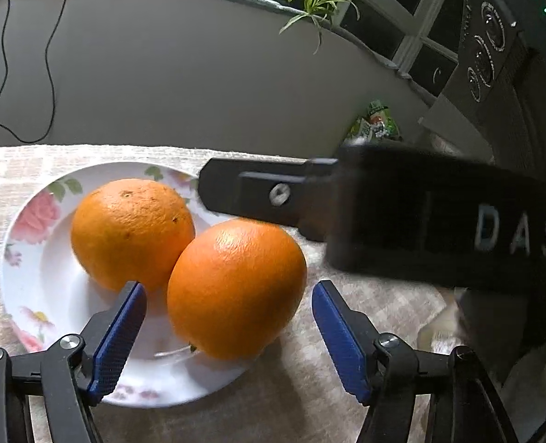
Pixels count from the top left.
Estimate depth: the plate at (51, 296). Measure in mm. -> 123
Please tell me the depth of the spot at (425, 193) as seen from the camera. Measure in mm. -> 48
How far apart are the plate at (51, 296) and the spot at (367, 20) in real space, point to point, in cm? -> 192.2
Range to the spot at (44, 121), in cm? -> 39.9
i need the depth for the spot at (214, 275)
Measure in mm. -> 116
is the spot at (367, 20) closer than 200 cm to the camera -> Yes
